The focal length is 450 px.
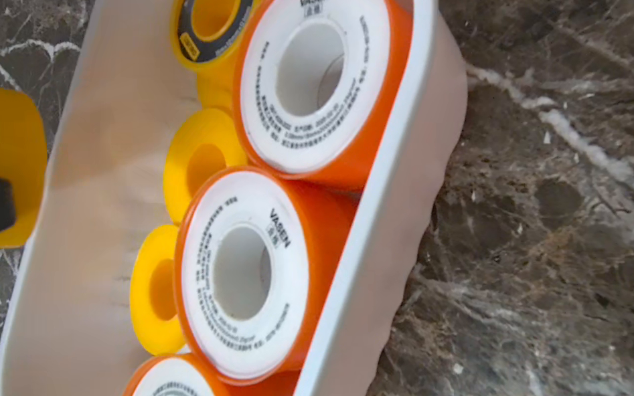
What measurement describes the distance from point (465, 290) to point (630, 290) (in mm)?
58

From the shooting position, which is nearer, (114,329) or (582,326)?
(582,326)

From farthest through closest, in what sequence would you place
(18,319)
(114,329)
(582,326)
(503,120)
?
(114,329)
(18,319)
(503,120)
(582,326)

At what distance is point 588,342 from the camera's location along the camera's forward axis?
0.450 ft

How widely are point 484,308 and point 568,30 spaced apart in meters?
0.102

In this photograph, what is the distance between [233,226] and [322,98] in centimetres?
5.4

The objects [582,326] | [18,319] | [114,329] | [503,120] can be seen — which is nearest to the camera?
[582,326]

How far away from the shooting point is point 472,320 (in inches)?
6.43

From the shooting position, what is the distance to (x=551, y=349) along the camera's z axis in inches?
5.68

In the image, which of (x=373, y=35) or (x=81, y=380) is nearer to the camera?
(x=373, y=35)

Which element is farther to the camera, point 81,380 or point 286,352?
point 81,380

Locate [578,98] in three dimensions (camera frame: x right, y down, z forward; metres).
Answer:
(0.095, -0.034, 0.149)

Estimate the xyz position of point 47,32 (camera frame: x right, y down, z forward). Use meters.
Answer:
(-0.196, -0.115, 0.395)

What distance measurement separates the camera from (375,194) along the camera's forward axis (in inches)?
4.76

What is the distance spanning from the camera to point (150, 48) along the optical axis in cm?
23.7

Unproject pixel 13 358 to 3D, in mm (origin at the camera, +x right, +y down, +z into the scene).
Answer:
(-133, 69, 233)

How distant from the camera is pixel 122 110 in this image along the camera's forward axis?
0.790ft

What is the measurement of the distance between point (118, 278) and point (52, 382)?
0.051 metres

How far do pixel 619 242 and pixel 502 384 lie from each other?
6.4 cm

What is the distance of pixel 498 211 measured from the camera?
162 mm

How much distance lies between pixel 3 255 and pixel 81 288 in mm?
196

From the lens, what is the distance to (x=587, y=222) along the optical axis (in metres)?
0.142

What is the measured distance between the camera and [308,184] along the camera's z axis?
0.160m
